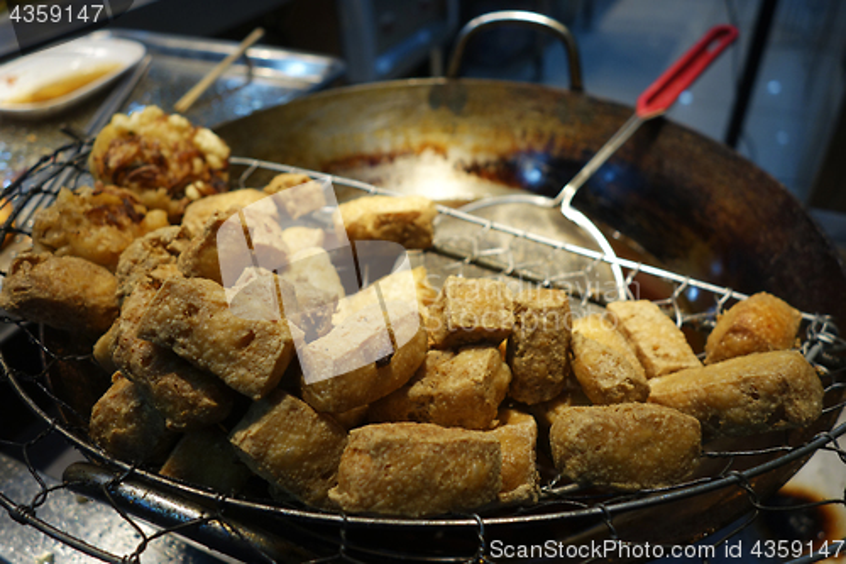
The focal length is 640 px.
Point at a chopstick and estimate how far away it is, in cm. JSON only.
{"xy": [217, 71], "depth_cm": 46.7}
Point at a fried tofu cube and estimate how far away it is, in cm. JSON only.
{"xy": [745, 393], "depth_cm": 22.0}
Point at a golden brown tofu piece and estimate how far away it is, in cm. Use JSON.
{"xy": [417, 470], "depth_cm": 19.7}
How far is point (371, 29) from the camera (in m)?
0.610
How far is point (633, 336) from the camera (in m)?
0.262
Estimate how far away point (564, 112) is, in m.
0.397
